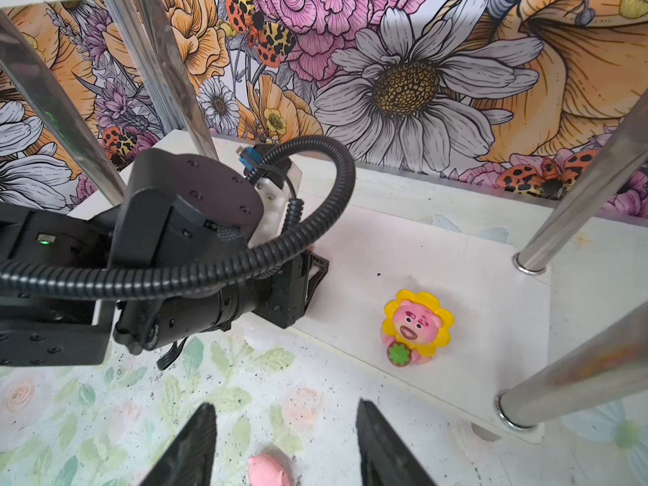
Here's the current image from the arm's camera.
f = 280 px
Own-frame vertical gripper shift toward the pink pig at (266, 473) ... down
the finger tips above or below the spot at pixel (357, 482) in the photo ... above
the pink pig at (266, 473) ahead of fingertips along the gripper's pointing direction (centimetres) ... 9.1
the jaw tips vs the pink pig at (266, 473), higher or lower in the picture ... higher
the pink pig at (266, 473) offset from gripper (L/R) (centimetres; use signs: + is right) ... -1.6
